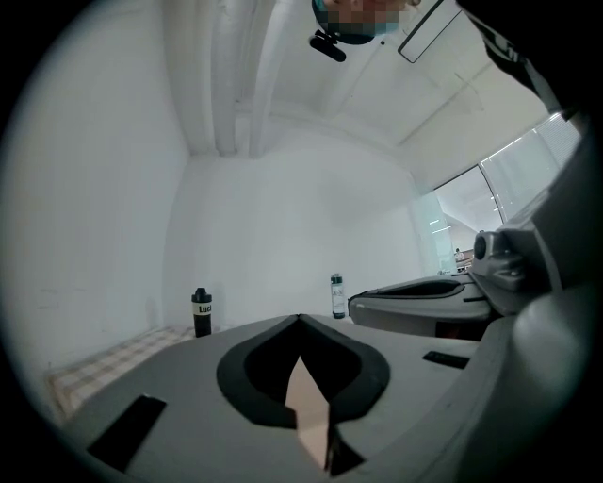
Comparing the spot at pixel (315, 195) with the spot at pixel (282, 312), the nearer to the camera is the spot at pixel (282, 312).
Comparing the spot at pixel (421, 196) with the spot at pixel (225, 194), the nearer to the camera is the spot at pixel (225, 194).
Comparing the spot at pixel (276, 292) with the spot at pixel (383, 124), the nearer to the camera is the spot at pixel (276, 292).
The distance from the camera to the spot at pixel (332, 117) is 1647 mm.
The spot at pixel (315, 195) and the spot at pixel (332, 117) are 1623 mm apart.
